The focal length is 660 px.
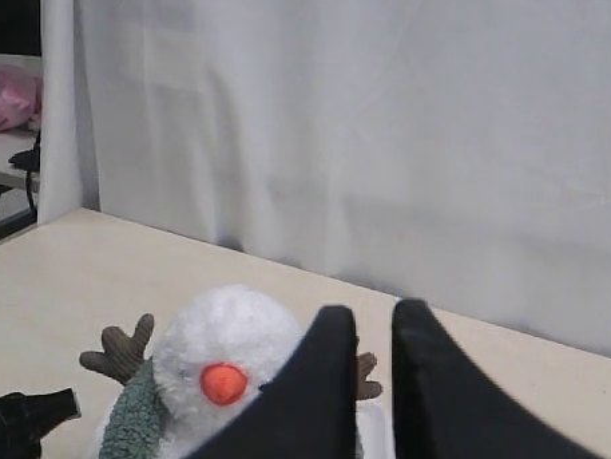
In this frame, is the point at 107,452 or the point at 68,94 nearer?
the point at 107,452

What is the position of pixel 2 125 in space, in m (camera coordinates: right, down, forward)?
(-0.589, -0.205, 1.328)

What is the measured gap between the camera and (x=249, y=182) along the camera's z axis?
871 mm

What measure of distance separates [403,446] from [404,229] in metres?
0.691

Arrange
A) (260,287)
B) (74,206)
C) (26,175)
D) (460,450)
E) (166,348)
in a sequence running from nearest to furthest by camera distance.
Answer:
(460,450) < (166,348) < (260,287) < (74,206) < (26,175)

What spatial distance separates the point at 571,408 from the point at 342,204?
0.345 m

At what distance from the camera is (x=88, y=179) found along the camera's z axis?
1018 mm

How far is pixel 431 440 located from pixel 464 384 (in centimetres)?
1.3

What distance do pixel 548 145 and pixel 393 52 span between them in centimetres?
19.4

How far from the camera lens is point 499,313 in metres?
0.766

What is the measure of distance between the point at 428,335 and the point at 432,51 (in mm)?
637

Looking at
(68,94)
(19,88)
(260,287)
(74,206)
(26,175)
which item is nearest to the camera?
(260,287)

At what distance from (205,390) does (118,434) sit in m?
0.076

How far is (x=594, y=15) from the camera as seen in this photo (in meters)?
0.601

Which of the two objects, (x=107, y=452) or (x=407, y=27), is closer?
(x=107, y=452)

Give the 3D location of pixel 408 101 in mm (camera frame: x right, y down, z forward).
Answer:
(115, -143, 725)

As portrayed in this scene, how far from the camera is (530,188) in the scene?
693 mm

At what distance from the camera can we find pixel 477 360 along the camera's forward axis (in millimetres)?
705

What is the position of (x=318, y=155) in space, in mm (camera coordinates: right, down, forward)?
(16, -91, 810)

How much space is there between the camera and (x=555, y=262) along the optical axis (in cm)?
70.9

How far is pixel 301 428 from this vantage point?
0.076 meters

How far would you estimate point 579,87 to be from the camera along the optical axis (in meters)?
0.631

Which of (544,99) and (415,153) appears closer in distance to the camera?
(544,99)
